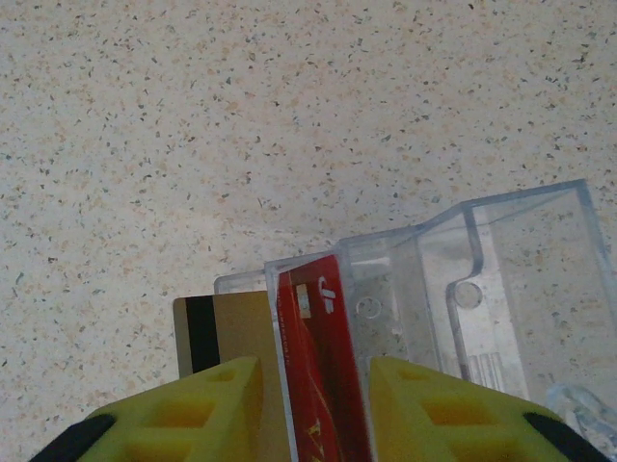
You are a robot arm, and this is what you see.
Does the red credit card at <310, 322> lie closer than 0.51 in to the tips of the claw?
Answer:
No.
